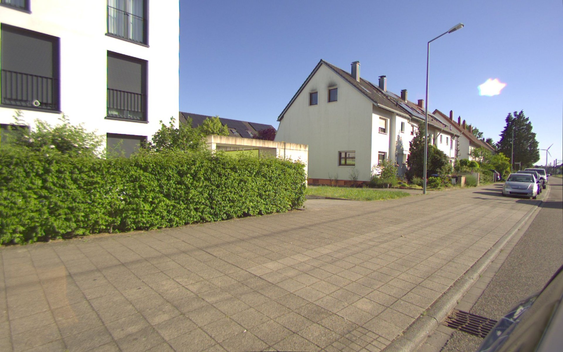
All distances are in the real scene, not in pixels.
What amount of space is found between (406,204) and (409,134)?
18495 millimetres

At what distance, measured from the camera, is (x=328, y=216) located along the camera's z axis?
800 centimetres

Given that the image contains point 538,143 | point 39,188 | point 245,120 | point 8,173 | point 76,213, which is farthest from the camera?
point 538,143

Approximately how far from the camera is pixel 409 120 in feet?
88.9

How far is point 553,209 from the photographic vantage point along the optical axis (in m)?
11.9

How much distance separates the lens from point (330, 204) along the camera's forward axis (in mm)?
10583

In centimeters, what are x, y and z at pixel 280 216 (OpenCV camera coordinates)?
(7, 111, 757)

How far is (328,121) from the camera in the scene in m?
25.8

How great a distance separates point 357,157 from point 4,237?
22.2 meters

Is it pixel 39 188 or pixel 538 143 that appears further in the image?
pixel 538 143

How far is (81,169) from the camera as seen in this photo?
5399 millimetres

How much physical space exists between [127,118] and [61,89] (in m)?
2.11

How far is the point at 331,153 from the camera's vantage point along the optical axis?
2565 centimetres

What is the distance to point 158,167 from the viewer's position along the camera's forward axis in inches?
243

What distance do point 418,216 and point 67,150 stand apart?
29.6ft

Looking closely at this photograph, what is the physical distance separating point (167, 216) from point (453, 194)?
15060 mm

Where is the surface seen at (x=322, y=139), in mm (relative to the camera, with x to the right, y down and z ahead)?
(4083, -2847, 26287)

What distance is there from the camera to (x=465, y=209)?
1065 cm

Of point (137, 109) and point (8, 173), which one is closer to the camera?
point (8, 173)

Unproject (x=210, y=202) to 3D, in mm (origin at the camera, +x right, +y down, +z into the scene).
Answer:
(-1613, 694, 6989)

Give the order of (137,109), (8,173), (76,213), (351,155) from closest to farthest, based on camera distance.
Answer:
(8,173), (76,213), (137,109), (351,155)

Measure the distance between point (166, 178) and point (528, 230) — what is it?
9054 mm

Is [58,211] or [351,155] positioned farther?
[351,155]
